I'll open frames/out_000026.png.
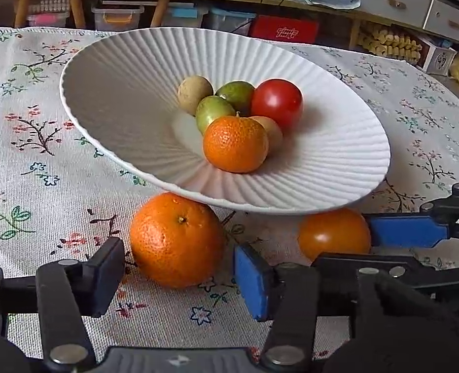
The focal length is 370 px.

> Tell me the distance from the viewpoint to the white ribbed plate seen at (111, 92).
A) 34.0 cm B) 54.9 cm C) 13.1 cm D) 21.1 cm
D
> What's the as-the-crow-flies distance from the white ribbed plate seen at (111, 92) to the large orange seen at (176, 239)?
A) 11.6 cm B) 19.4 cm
A
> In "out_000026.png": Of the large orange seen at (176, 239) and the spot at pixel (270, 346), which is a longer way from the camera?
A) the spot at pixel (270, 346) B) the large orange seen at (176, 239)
B
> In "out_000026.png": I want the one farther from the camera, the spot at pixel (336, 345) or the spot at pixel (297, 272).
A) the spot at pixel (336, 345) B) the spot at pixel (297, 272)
A
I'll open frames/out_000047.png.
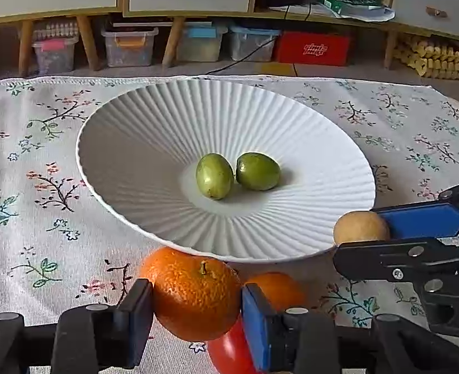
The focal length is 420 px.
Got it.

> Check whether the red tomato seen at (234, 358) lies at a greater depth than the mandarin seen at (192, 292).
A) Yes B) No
A
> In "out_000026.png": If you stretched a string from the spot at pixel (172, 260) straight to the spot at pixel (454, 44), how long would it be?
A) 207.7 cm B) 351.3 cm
A
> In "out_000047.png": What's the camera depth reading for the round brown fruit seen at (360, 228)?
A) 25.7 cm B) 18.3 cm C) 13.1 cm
B
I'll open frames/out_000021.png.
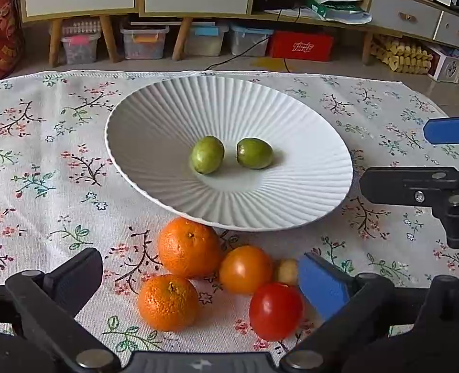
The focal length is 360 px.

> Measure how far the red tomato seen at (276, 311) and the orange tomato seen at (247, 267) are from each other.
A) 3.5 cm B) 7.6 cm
A
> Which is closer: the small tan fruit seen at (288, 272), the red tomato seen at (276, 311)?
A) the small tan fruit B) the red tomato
B
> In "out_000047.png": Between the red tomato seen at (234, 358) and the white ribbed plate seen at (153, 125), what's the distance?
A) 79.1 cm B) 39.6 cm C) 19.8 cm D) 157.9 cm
C
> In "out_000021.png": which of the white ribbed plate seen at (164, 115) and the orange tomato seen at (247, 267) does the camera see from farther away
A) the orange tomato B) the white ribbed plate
B
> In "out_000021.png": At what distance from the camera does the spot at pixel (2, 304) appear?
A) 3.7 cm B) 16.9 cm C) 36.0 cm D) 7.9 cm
D
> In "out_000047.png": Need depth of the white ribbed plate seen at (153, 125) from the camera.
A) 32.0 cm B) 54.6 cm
A
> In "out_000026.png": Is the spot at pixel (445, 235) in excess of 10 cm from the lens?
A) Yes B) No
A
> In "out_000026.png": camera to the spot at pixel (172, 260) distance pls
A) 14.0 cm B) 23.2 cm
A
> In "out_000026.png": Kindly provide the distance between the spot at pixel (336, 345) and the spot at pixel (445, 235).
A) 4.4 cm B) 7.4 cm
B
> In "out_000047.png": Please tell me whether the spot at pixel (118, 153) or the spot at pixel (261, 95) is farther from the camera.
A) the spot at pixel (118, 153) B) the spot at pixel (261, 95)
B
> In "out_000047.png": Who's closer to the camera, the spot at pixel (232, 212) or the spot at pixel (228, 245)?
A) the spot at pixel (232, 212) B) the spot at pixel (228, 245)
B
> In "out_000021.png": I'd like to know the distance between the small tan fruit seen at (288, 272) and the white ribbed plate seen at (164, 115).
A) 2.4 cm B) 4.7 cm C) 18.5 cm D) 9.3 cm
C
